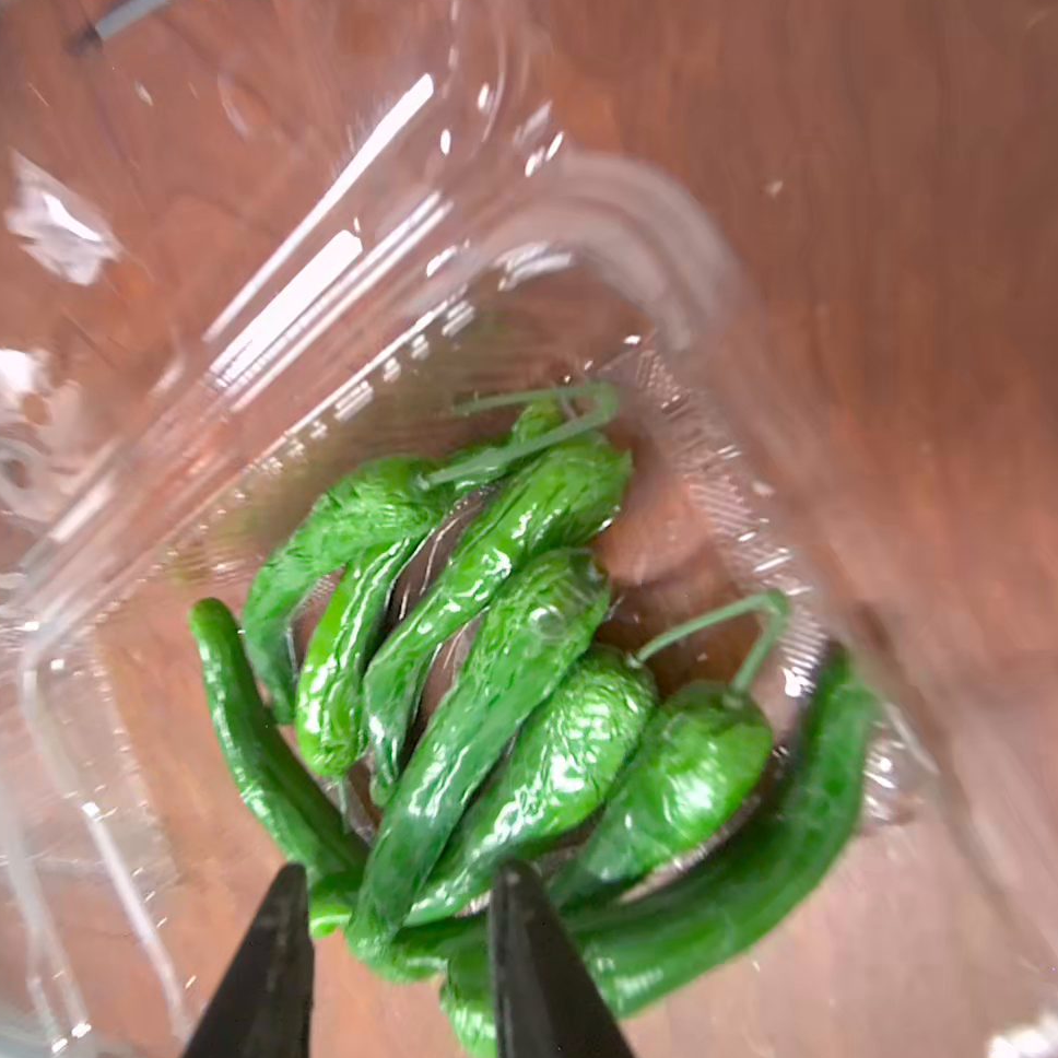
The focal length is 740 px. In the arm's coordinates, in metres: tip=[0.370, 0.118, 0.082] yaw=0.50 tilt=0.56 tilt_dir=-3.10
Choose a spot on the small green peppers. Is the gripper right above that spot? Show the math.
Small green peppers: pixel (485, 661)
Where the gripper would land: (559, 729)
Gap right in the image ~ -0.013 m
Gap up in the image ~ 0.011 m
Image right, in the arm's axes = (cos(yaw), sin(yaw)) = (cos(0.50), sin(0.50)) = (0.878, 0.479)
Image up, in the arm's axes = (-sin(yaw), cos(yaw)) = (-0.479, 0.878)
Move = gap right * image right + gap up * image up = -0.013 * (0.878, 0.479) + 0.011 * (-0.479, 0.878) = (-0.017, 0.003) m
Goal = tip + move = (0.370, 0.118) + (-0.017, 0.003) = (0.353, 0.121) m
Distance to move = sqrt((-0.017)**2 + 0.003**2) = 0.017 m
Lined up (within 0.02 m)? 0.017 < 0.02, so yes
